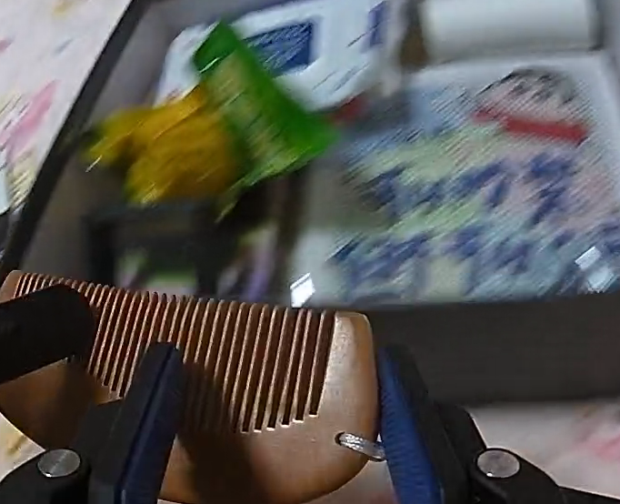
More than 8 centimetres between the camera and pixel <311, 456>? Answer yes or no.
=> yes
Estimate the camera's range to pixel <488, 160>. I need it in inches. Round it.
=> 10 inches
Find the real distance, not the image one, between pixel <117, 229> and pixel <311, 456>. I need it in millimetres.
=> 199 millimetres
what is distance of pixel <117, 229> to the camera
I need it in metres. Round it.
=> 0.28 metres
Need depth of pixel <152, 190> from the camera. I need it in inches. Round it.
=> 11 inches
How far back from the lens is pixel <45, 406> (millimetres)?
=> 134 millimetres
